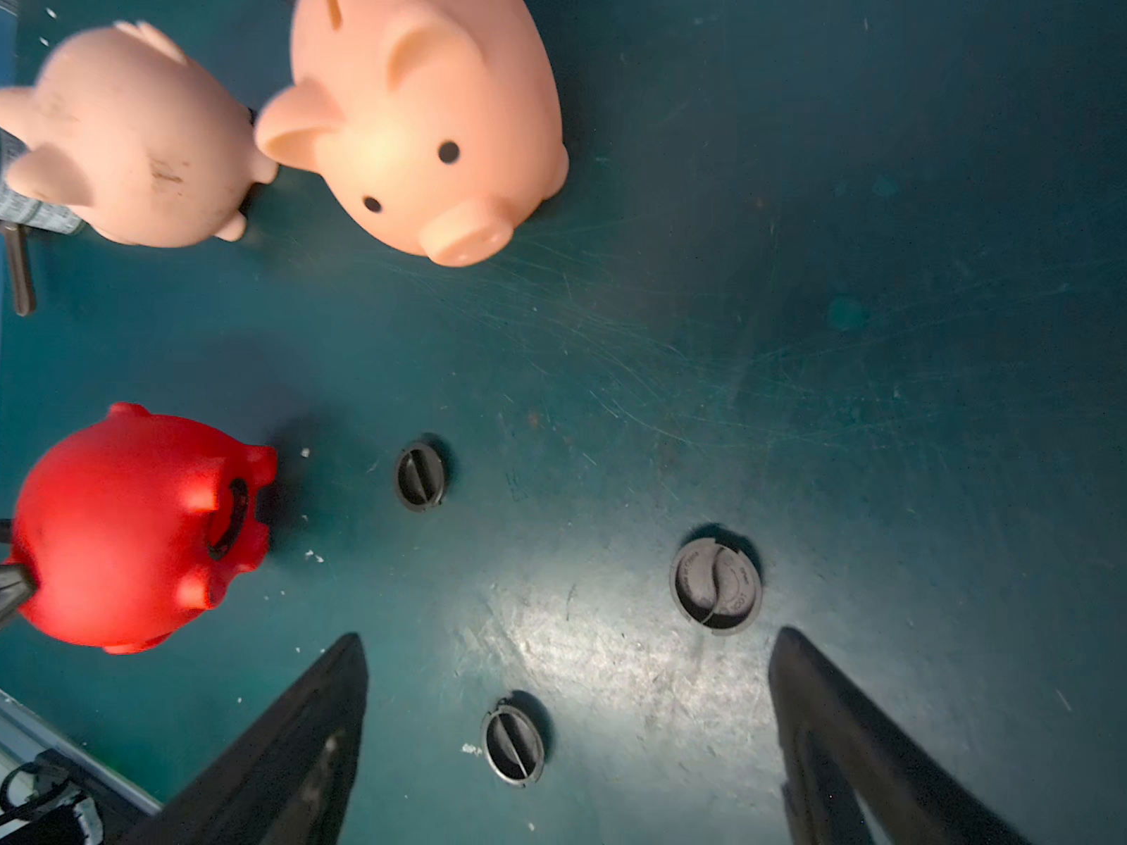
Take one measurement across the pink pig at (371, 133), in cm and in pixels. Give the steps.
True span ≈ 10.9 cm
Edges: (256, 133), (561, 133)
Apparent span = 561 - 256 = 305 px
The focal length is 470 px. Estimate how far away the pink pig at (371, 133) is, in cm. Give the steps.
Distance = focal length * true span / apparent span = 470 * 10.9 / 305 = 16.8 cm
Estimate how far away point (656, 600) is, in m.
0.211
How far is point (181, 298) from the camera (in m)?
0.376
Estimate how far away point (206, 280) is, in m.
0.362
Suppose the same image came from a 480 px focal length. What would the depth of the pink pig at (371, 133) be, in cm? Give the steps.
Distance = focal length * true span / apparent span = 480 * 10.9 / 305 = 17.2 cm
